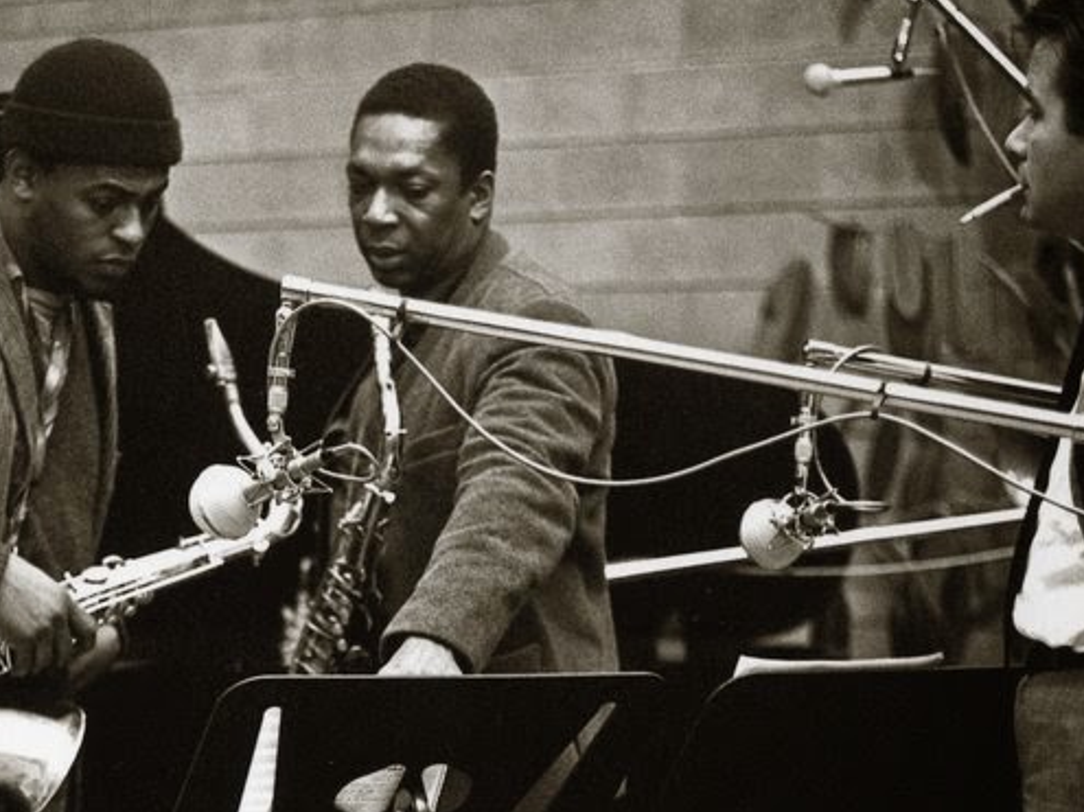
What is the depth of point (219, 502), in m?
3.359
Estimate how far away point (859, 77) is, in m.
3.799
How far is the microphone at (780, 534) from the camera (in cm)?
297.5
